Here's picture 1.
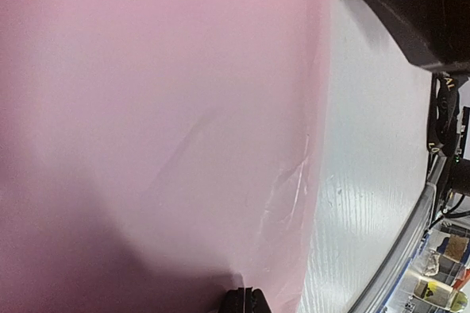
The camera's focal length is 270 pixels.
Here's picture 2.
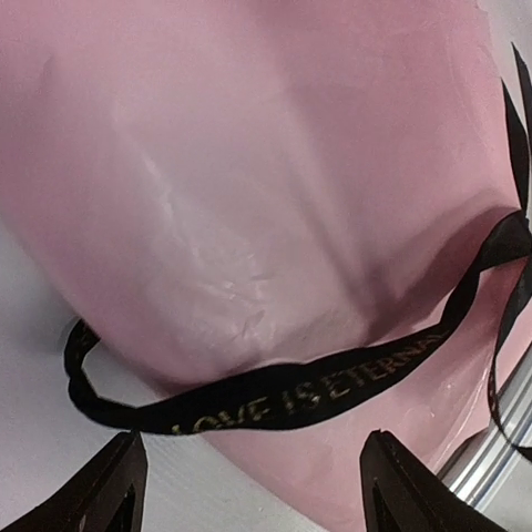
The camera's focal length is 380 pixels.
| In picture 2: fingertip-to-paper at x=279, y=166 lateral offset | Right: 6 millimetres. |
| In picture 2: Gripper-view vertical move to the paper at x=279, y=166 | Up. |
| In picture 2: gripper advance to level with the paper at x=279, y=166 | 62 millimetres. |
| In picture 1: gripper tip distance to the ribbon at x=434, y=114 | 280 millimetres. |
